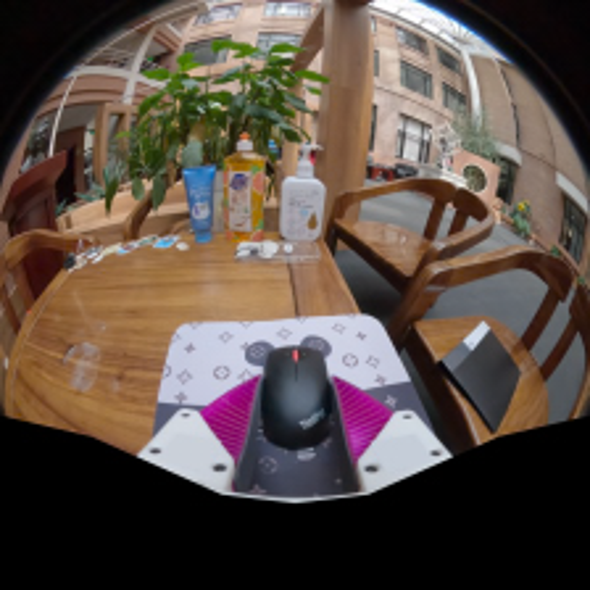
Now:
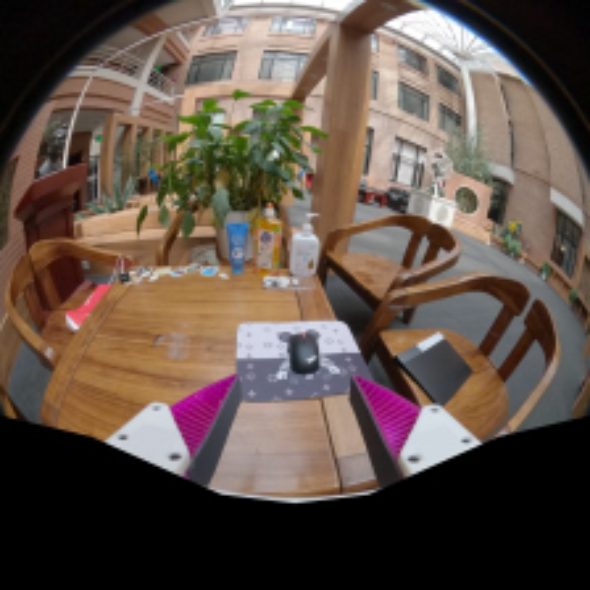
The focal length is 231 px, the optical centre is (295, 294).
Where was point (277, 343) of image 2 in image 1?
[242, 369]
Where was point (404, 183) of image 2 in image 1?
[410, 159]
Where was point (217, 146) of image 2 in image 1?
[192, 97]
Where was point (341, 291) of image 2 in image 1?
[353, 267]
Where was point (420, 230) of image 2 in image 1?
[443, 196]
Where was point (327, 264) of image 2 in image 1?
[336, 234]
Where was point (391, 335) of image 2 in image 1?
[429, 327]
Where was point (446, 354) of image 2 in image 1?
[495, 352]
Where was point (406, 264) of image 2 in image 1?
[429, 236]
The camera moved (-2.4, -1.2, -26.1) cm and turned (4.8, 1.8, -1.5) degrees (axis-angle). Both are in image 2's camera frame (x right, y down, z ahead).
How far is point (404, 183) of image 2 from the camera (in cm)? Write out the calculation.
In image 1: (410, 159)
Lens distortion: too large to triangulate
Estimated depth: about 631.1 cm
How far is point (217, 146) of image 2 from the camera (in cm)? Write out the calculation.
In image 1: (192, 97)
Lens distortion: too large to triangulate
Estimated depth: about 85.1 cm
